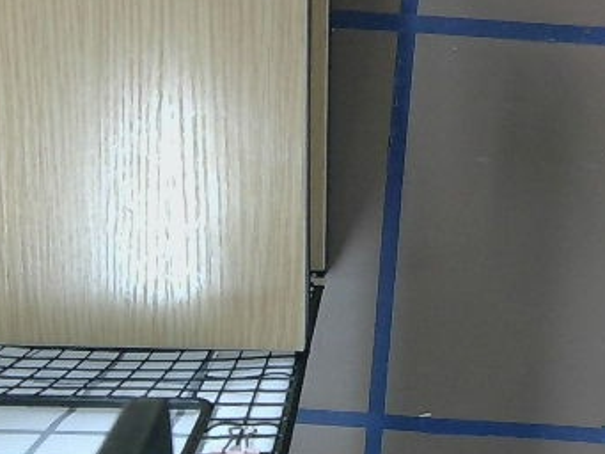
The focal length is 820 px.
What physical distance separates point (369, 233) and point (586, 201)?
127 millimetres

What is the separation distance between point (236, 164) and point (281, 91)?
4.1cm

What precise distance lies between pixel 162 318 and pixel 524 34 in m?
0.25

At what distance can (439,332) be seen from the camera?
0.48 metres

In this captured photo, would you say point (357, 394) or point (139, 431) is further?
point (357, 394)

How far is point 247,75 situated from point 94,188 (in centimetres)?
9.0

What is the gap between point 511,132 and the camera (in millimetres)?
464

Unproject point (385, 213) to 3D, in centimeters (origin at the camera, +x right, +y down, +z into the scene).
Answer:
(4.8, -0.8, 47.3)

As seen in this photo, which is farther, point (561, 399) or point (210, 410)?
point (561, 399)

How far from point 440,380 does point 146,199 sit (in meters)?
0.21

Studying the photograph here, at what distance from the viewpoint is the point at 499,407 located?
486mm

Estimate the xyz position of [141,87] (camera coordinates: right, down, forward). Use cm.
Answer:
(-7.5, -6.5, 38.6)

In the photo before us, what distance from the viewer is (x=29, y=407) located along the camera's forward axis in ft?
1.25

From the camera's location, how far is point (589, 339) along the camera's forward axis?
1.564 feet

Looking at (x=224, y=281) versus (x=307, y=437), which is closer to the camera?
(x=224, y=281)

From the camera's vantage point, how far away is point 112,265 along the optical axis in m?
0.40

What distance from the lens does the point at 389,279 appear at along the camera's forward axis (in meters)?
0.48

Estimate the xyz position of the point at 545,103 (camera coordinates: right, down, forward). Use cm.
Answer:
(13.9, -7.1, 46.1)

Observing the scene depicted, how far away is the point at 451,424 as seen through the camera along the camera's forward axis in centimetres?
48.9

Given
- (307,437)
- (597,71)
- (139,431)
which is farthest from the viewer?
(307,437)

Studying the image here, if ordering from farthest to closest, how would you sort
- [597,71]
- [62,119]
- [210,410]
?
1. [597,71]
2. [62,119]
3. [210,410]

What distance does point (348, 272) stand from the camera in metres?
0.48

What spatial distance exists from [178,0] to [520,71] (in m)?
0.20
